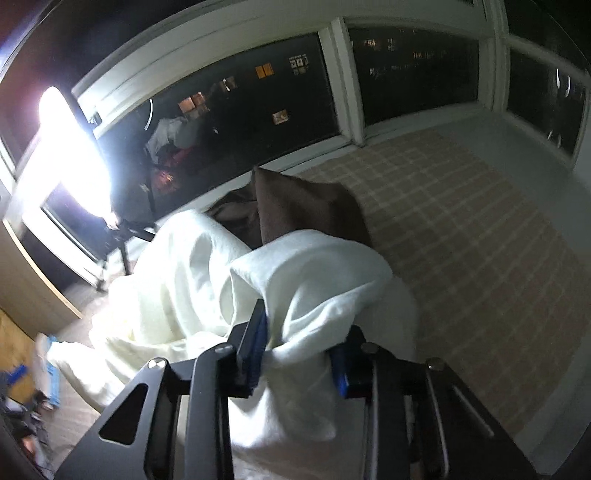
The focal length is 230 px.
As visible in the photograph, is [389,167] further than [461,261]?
Yes

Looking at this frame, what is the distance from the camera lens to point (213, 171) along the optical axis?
478 mm

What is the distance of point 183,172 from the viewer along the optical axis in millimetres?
451

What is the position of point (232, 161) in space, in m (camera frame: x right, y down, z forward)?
(-0.144, -0.203, 0.479)

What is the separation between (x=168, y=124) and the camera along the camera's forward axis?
362 millimetres

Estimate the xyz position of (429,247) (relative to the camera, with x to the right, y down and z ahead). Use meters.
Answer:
(0.212, -0.005, 0.319)

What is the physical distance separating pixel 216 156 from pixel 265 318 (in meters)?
0.456

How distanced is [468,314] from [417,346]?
89mm

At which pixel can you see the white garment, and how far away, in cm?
[314,281], 10.6 cm

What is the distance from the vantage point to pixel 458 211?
34.0 centimetres

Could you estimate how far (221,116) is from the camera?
39.4 centimetres

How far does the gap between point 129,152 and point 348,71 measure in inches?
19.45

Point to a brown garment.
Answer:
[307,207]

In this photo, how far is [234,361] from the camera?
0.243 feet

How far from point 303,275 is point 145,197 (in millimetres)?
518

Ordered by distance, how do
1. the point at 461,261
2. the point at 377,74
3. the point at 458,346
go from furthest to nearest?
the point at 377,74
the point at 461,261
the point at 458,346

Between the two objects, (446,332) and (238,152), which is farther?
(238,152)

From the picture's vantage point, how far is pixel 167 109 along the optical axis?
33.9 centimetres

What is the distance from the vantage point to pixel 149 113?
330mm
